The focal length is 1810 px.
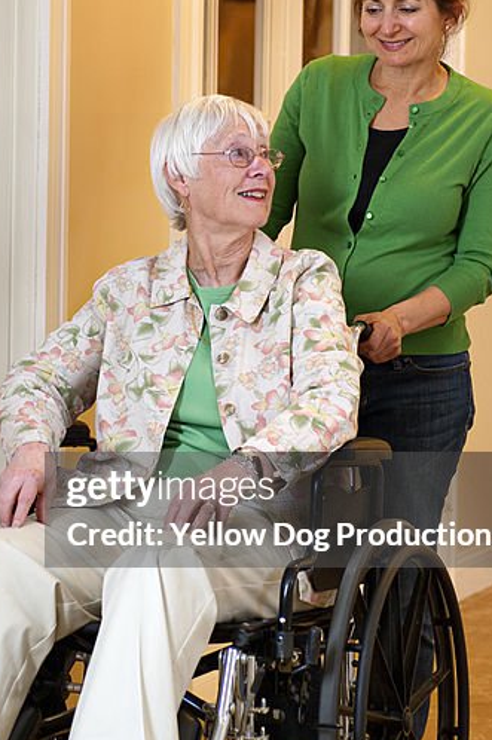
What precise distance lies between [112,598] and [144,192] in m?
1.25

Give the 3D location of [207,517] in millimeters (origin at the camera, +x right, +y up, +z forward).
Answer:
(-52, -198, 2438)

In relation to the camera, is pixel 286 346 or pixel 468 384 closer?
pixel 286 346

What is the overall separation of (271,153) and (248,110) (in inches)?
3.3

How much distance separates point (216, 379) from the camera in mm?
2623

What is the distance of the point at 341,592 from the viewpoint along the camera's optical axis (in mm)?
2481

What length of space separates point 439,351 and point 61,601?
990 millimetres

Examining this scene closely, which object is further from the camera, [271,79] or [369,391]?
[271,79]

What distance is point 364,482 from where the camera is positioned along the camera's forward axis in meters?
2.65

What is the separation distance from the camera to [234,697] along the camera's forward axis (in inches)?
94.1

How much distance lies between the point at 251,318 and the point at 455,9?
2.57ft

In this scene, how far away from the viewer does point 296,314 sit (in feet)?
8.58

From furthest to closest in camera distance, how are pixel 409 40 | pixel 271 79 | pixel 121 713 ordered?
pixel 271 79 > pixel 409 40 > pixel 121 713

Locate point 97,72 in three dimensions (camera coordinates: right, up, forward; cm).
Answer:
(-27, 54, 322)

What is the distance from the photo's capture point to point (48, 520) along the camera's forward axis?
99.6 inches

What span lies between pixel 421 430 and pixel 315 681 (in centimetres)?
72

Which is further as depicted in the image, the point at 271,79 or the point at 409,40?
the point at 271,79

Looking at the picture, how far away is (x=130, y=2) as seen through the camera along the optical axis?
3312 mm

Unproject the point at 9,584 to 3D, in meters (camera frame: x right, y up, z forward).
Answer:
(-0.31, -0.28, 2.38)

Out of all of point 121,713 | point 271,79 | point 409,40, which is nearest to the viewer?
point 121,713

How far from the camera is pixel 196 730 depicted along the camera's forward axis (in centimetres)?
238

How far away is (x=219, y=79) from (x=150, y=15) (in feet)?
2.00

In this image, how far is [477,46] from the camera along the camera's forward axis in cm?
504
